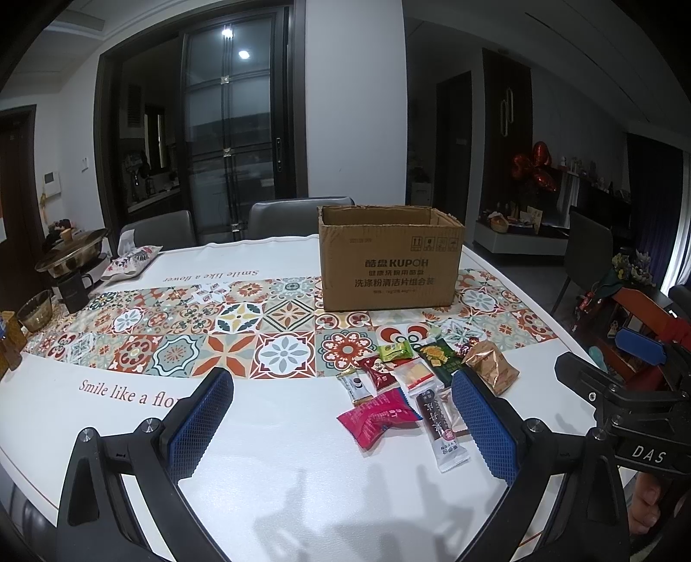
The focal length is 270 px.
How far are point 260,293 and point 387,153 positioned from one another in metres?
1.298

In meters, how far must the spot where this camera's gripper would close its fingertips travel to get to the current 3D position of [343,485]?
0.165

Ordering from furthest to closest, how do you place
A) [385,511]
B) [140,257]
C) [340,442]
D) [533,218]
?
[533,218] > [140,257] > [340,442] > [385,511]

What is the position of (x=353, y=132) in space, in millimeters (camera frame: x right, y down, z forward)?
(67, -929, 1333)

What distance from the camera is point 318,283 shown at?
0.555 meters

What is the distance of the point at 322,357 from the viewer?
1.187ft

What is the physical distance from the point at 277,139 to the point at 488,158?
80.36 inches

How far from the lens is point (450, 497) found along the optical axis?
0.182 metres

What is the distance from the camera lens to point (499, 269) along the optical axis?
231.9 centimetres

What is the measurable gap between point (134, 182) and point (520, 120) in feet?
14.011

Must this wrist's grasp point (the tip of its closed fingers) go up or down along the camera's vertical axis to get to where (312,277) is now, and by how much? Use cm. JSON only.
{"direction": "up", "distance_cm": 7.1}

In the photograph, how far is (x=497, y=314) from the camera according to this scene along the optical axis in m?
0.439

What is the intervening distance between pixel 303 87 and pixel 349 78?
266mm

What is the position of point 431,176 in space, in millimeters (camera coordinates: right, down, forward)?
(1274, -1688, 3397)

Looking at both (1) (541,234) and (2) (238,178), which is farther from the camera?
(1) (541,234)

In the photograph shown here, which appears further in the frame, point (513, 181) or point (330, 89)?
point (513, 181)

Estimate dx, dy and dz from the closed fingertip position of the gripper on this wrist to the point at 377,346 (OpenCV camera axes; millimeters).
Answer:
(51, 42, 252)

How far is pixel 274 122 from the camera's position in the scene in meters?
1.323

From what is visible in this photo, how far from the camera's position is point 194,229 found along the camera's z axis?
5.308 feet

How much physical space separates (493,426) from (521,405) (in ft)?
0.930

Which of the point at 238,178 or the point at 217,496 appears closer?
the point at 217,496

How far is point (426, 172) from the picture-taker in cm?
349.8

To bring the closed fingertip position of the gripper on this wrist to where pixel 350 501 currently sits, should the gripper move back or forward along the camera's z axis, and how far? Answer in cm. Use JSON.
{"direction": "forward", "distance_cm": 5.9}

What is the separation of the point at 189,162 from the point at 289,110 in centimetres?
73.2

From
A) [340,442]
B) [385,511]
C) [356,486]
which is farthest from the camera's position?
[340,442]

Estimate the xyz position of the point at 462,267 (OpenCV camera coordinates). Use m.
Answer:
(0.303, -0.067, 0.618)

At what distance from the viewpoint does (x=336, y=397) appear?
0.302m
